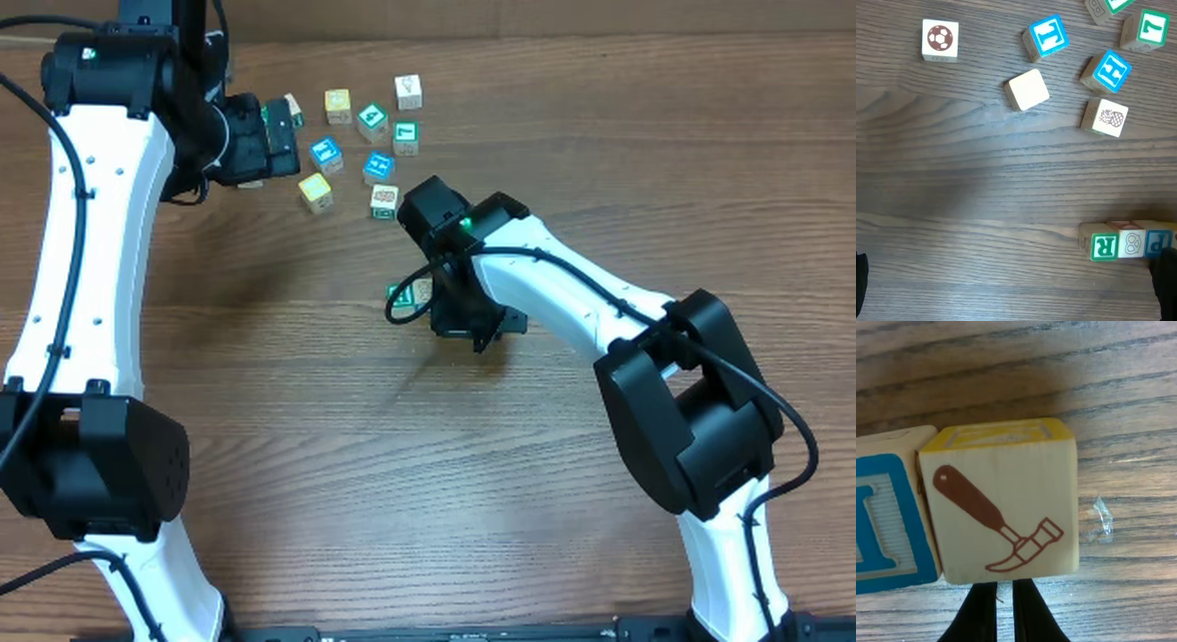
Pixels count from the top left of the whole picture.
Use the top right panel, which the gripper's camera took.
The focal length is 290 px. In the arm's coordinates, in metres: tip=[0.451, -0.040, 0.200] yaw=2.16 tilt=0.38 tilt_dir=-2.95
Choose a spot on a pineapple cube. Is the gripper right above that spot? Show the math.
Pineapple cube: at (1105, 116)
Spot straight below the gripper: (968, 172)
Error right in the image ≈ 0.131 m
Error up in the image ≈ 0.057 m
Image right, in the arm's axes = (cos(yaw), sin(yaw)) = (cos(2.16), sin(2.16)) = (-0.556, 0.831)
Image up, in the arm's axes = (-sin(yaw), cos(yaw)) = (-0.831, -0.556)
Move = error right × image right + error up × image up = 0.131 × (-0.556, 0.831) + 0.057 × (-0.831, -0.556) = (-0.120, 0.077) m
Target = tip + move = (0.451, -0.040) + (-0.120, 0.077) = (0.331, 0.037) m
Length of the move = √((-0.120)² + 0.077²) = 0.143 m
Lined up (within 0.02 m)? 0.143 ≥ 0.02, so no
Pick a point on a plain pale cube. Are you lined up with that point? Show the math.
Plain pale cube: at (1026, 89)
Spot straight below the gripper: (968, 172)
Error right in the image ≈ 0.053 m
Error up in the image ≈ 0.080 m
Image right, in the arm's axes = (cos(yaw), sin(yaw)) = (cos(2.16), sin(2.16)) = (-0.556, 0.831)
Image up, in the arm's axes = (-sin(yaw), cos(yaw)) = (-0.831, -0.556)
Move = error right × image right + error up × image up = 0.053 × (-0.556, 0.831) + 0.080 × (-0.831, -0.556) = (-0.096, 0.000) m
Target = tip + move = (0.451, -0.040) + (-0.096, 0.000) = (0.355, -0.040) m
Length of the move = √((-0.096)² + 0.000²) = 0.096 m
Lined up (within 0.02 m)? 0.096 ≥ 0.02, so no
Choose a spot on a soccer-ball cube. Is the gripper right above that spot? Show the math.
Soccer-ball cube: at (940, 39)
Spot straight below the gripper: (968, 172)
Error right in the image ≈ -0.025 m
Error up in the image ≈ 0.121 m
Image right, in the arm's axes = (cos(yaw), sin(yaw)) = (cos(2.16), sin(2.16)) = (-0.556, 0.831)
Image up, in the arm's axes = (-sin(yaw), cos(yaw)) = (-0.831, -0.556)
Move = error right × image right + error up × image up = -0.025 × (-0.556, 0.831) + 0.121 × (-0.831, -0.556) = (-0.087, -0.088) m
Target = tip + move = (0.451, -0.040) + (-0.087, -0.088) = (0.364, -0.128) m
Length of the move = √((-0.087)² + (-0.088)²) = 0.124 m
Lined up (within 0.02 m)? 0.124 ≥ 0.02, so no
